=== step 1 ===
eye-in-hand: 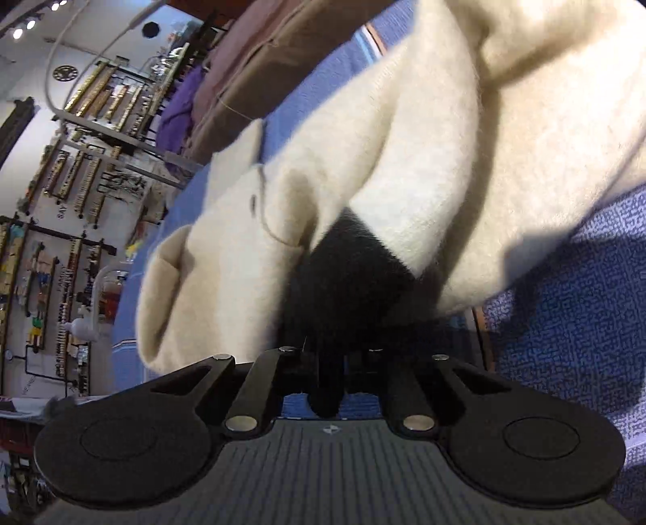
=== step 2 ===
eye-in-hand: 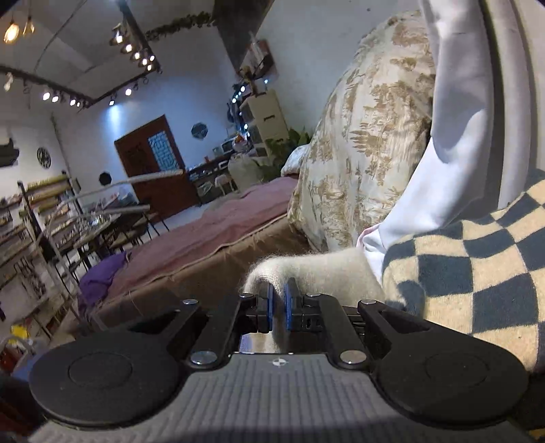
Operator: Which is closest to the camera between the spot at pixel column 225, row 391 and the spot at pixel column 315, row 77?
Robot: the spot at pixel column 225, row 391
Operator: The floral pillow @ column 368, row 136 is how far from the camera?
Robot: ~58.0 cm
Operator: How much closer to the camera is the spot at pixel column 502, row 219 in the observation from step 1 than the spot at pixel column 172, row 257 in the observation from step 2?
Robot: 91.6 cm
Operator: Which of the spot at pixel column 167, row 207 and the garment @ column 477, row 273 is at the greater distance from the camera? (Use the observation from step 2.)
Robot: the spot at pixel column 167, row 207
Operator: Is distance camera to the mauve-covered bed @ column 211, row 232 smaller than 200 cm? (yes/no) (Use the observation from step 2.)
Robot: yes
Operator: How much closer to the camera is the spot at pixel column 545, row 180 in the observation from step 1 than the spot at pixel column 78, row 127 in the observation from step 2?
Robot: 376.7 cm
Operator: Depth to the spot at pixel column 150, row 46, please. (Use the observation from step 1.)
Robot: ~328.4 cm
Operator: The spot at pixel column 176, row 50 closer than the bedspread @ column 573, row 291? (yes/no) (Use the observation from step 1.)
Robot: no
